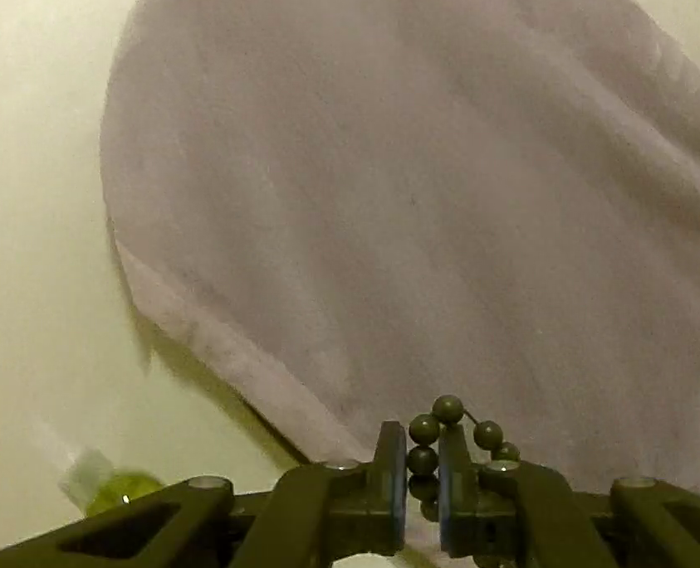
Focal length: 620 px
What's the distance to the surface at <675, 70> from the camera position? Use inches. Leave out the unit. 16.2
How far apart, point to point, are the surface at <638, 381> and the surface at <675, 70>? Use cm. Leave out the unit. 24.4
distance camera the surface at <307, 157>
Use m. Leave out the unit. 0.335
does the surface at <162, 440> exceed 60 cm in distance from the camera no
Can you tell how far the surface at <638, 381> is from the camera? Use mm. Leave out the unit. 372
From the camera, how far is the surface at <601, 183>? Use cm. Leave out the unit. 38.0
